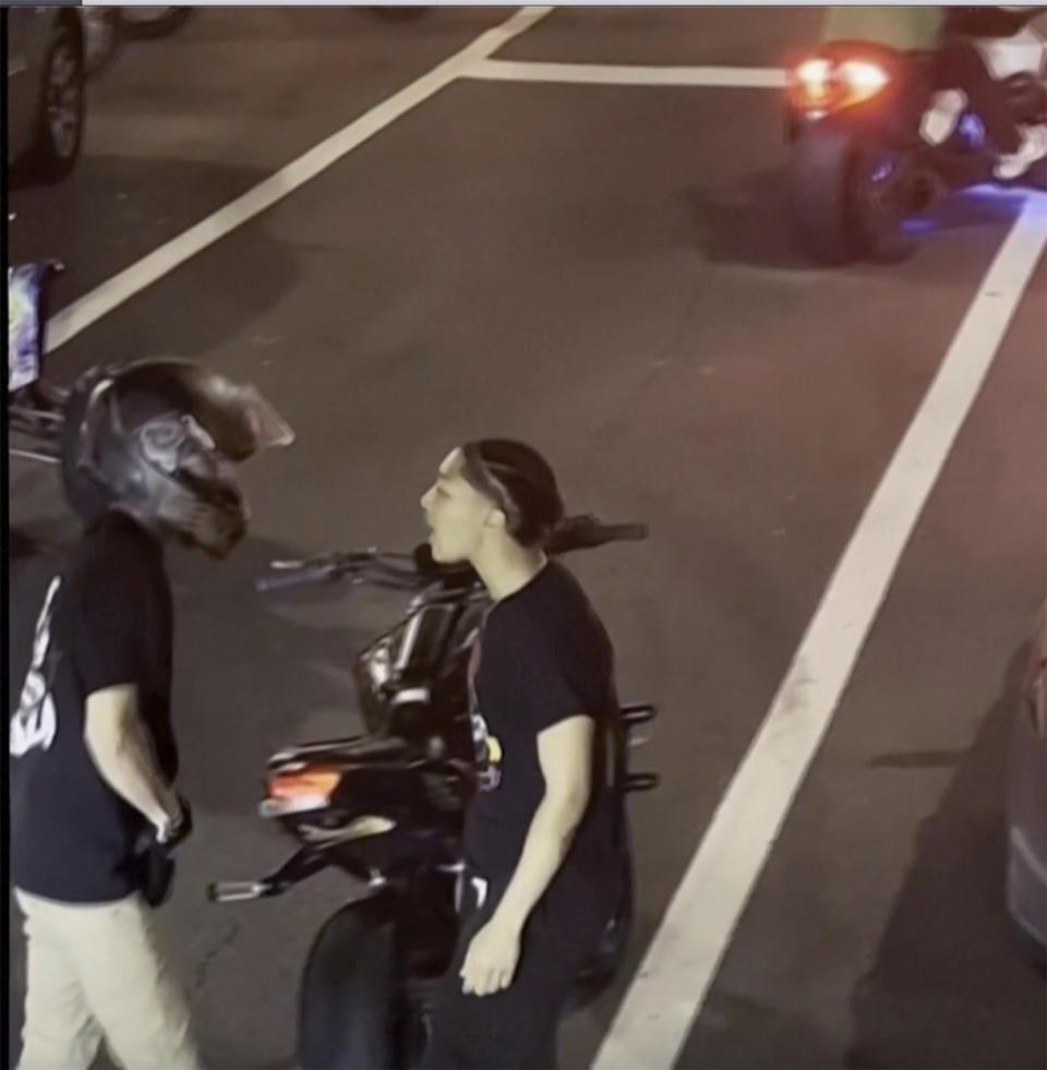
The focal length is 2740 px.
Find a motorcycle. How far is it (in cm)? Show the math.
Location: (404, 813)
Edge pixels: (356, 1066), (452, 568)
Size in the image = sqrt((452 - 356)**2 + (1066 - 568)**2) = 507 px
Physical size ~ 82.1 cm
Distance from the camera = focal length * physical size / size in the image = 2740 * 82.1 / 507 = 443.7 cm
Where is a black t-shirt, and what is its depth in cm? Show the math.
Location: (52, 709)
Edge pixels: (59, 899), (121, 516)
Size in the image = sqrt((121 - 59)**2 + (899 - 516)**2) = 388 px
Physical size ~ 63.4 cm
Distance from the camera = focal length * physical size / size in the image = 2740 * 63.4 / 388 = 447.7 cm
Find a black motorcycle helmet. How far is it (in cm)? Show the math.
Location: (166, 447)
Edge pixels: (63, 430), (292, 441)
Size in the image = sqrt((292 - 63)**2 + (441 - 430)**2) = 229 px
Physical size ~ 37.7 cm
Distance from the camera = focal length * physical size / size in the image = 2740 * 37.7 / 229 = 451.1 cm
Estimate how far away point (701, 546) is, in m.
4.49
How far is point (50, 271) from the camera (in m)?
4.62
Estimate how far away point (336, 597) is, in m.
4.49
